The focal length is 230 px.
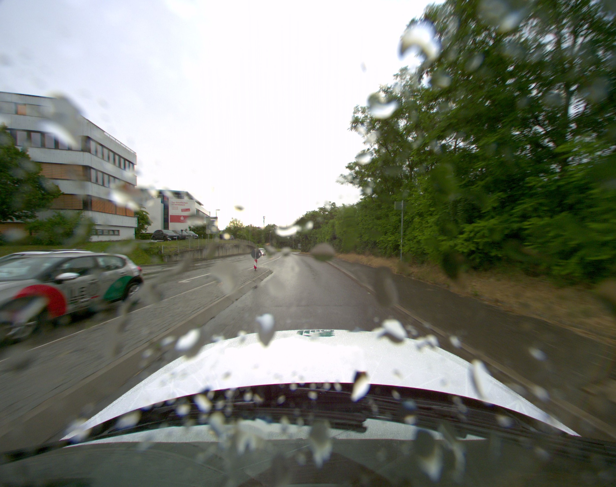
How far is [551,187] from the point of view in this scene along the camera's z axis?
5055 millimetres

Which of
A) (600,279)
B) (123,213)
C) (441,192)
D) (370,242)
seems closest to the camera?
(600,279)

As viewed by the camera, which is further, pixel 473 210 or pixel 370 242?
pixel 370 242

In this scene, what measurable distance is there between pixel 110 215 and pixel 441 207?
121 feet

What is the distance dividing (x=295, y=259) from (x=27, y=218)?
80.7 ft

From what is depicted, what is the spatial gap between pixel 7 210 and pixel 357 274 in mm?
28734

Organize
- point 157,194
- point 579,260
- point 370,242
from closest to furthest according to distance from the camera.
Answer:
point 579,260
point 370,242
point 157,194

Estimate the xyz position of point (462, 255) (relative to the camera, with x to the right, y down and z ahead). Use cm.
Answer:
(503, 46, 771)

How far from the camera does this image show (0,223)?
1934 cm

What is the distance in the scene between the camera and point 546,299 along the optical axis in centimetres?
461

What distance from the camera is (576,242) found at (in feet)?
14.0

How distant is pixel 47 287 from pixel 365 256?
59.0 feet

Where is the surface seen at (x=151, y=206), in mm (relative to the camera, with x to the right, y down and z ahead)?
(-39077, -8549, 55870)

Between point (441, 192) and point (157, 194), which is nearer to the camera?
point (441, 192)

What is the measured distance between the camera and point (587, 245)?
3.78 m

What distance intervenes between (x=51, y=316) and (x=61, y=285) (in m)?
0.59

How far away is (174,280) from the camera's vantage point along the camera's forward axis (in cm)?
1067

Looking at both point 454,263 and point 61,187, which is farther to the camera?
point 61,187

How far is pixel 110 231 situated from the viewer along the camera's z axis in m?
30.1

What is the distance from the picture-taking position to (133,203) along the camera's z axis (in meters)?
35.0

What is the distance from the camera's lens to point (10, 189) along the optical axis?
18332 millimetres

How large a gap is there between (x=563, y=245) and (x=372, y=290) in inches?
170

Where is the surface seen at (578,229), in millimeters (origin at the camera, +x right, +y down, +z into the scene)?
(4655, -212, 4038)
